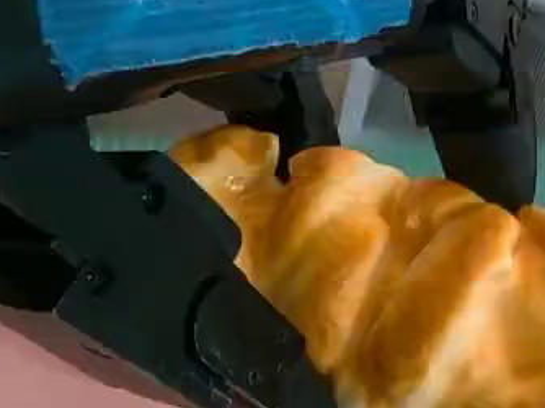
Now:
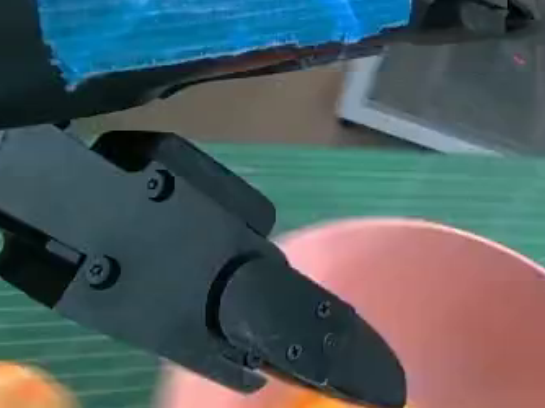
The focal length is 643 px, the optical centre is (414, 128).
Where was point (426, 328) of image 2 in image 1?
hidden
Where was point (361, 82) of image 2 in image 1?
[355, 106]
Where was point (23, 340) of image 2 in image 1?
out of view
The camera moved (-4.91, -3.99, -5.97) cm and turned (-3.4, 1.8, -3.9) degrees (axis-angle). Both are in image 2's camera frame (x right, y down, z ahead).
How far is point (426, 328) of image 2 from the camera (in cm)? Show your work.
In image 1: hidden, so can't triangulate
Depth ≈ 32.3 cm
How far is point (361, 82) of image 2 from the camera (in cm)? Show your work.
In image 1: (355, 106)
Lens distortion: small
With the camera's turn undone = (355, 106) rotated by (3.4, -1.8, 3.9) degrees = (337, 63)
Parallax in x = 337 - 361 = -24 px
Pixels from centre = 337 - 414 = -77 px
Depth = (focal length × move right - pixels from centre × move ahead) / parallax = (643 × (-4.91) - (-77) × (-5.97)) / (-24) = (-3157.13 - 459.69) / (-24) = -3616.82 / (-24) = 150.7 cm
